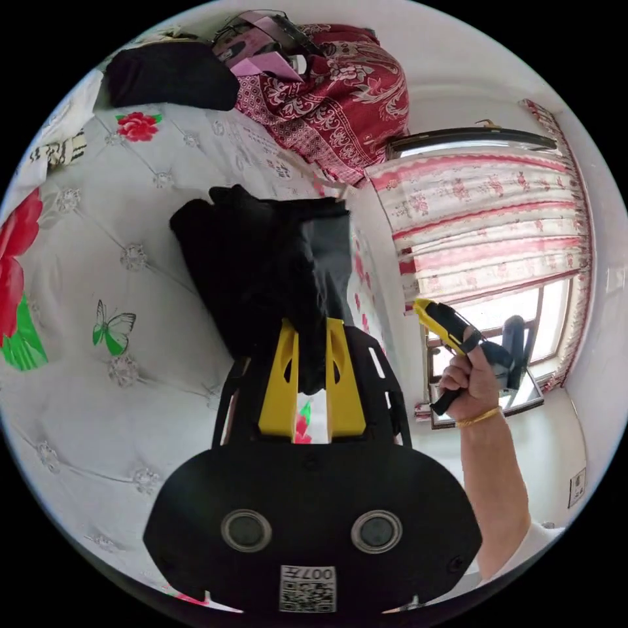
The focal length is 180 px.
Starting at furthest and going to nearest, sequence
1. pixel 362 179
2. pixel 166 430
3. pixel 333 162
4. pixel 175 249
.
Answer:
pixel 362 179
pixel 333 162
pixel 175 249
pixel 166 430

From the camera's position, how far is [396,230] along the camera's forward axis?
1174mm

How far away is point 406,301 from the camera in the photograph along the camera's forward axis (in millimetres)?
1364

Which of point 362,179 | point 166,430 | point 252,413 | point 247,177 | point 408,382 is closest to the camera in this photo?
point 252,413

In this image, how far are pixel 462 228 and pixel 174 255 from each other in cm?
158.0

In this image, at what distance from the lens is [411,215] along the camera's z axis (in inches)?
42.68

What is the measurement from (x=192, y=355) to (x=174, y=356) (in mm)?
23

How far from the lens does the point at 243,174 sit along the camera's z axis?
0.291 meters

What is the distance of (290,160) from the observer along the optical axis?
1.604 feet

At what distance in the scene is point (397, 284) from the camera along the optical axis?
4.581ft

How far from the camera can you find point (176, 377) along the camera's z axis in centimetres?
16.2

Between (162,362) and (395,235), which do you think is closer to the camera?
(162,362)

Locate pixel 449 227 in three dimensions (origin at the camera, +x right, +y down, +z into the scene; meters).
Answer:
(0.961, -0.659, 1.019)

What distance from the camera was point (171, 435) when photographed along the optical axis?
13.6 centimetres

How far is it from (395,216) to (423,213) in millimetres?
209

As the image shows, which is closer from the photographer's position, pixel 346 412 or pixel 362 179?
pixel 346 412

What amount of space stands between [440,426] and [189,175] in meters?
2.390

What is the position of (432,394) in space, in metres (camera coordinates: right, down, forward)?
(1.345, 0.871, 1.781)

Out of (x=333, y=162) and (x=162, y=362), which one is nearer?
(x=162, y=362)

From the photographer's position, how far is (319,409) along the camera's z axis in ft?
1.374

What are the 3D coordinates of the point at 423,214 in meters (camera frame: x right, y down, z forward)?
(0.760, -0.741, 1.048)

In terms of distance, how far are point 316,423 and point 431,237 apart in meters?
1.387

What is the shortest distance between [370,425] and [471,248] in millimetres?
1621
